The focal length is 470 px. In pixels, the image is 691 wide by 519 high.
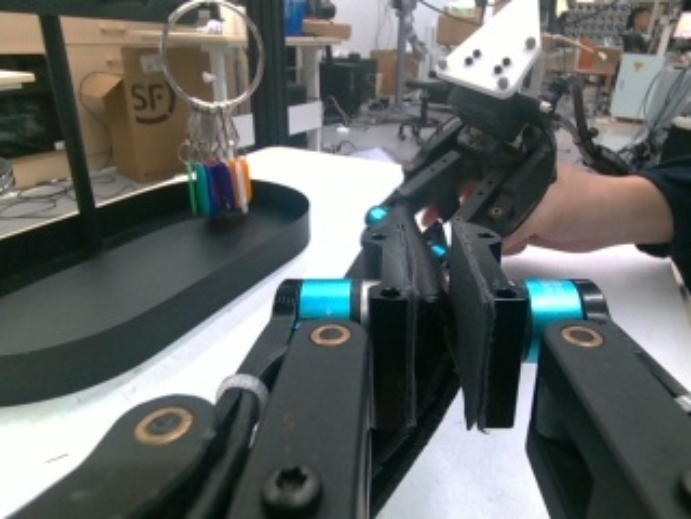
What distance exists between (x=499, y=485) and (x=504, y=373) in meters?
0.143

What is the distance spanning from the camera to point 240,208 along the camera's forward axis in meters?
0.449

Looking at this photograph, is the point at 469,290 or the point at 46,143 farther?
the point at 46,143

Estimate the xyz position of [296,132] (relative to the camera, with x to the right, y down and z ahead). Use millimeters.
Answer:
(-264, -703, 2642)

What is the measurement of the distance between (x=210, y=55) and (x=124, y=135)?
717 mm

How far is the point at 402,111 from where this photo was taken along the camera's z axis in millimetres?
3985

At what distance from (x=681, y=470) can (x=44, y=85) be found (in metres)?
2.990

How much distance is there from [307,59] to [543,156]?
108.44 inches

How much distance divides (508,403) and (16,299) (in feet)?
1.133

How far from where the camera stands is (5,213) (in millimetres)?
2173

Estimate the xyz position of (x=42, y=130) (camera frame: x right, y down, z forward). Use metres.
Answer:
(-1.555, -0.663, 2.546)

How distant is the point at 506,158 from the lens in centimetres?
27.5

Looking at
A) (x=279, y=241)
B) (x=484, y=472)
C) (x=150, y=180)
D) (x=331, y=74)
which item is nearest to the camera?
(x=484, y=472)

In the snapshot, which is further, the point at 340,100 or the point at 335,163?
the point at 340,100

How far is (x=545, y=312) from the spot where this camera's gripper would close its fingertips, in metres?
0.033

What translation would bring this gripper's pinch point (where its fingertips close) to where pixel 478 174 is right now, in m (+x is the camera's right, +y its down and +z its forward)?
(0.065, -0.056, 0.182)

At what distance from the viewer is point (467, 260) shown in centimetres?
9.6

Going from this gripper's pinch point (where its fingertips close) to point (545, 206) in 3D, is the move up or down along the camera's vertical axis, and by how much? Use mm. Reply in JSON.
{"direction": "up", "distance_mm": 38}

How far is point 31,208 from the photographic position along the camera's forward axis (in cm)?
223.6

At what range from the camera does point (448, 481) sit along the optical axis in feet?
0.655

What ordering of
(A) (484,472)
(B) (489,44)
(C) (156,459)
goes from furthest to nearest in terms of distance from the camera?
(B) (489,44) > (A) (484,472) > (C) (156,459)

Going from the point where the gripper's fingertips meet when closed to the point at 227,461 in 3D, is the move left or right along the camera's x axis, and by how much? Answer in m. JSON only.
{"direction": "left", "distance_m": 0.034}

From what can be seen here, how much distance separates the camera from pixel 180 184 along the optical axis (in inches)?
18.12

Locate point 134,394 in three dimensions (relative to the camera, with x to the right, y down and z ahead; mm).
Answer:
(-107, 69, 250)

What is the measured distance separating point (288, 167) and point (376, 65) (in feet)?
12.030

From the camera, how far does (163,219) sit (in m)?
0.446

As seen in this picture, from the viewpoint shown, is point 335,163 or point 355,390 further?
point 335,163
